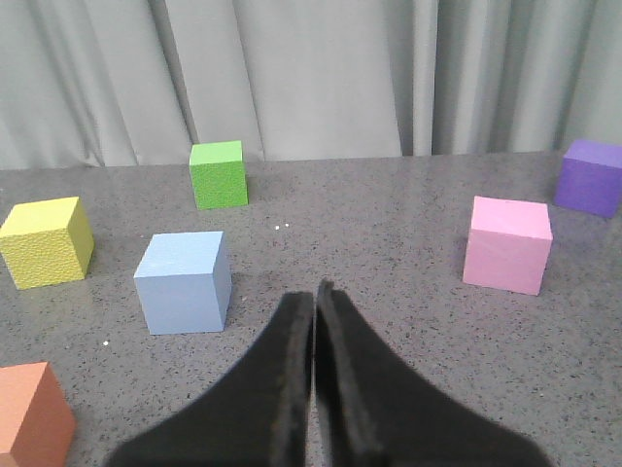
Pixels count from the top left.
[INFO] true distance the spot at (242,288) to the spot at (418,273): 0.166 meters.
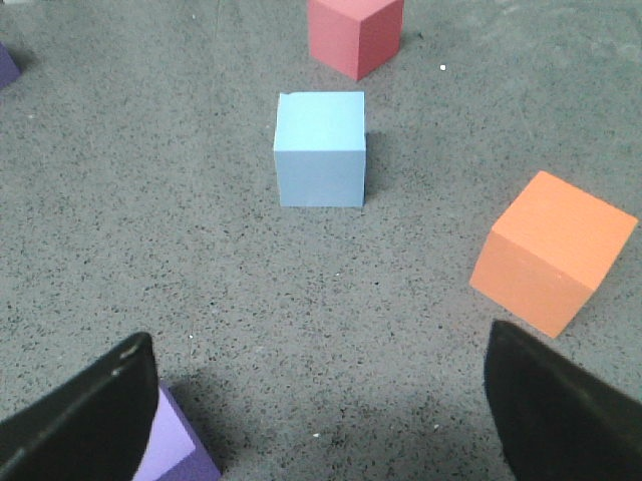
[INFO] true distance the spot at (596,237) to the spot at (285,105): 0.213 meters.
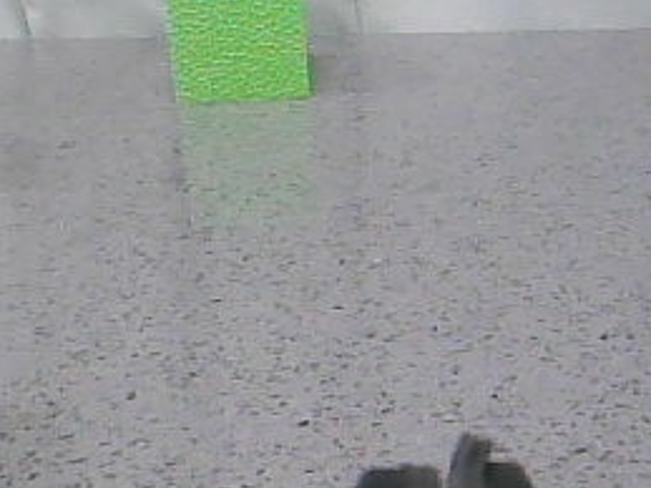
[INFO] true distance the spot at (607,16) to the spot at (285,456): 0.452 meters.
